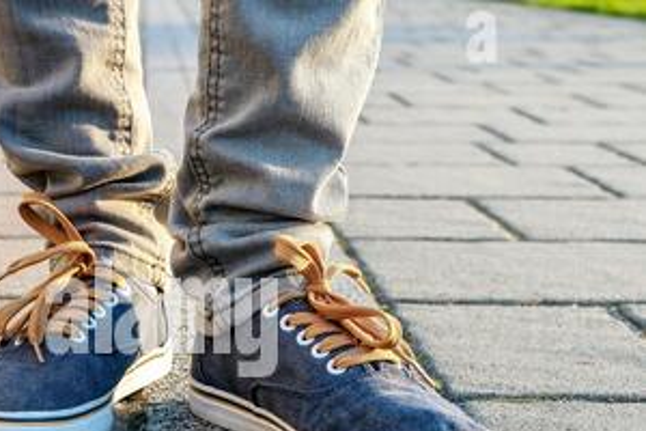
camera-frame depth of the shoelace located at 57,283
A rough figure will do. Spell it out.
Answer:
four feet
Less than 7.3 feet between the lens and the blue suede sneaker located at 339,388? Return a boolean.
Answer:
true
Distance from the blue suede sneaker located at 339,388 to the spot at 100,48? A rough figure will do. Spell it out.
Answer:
one foot
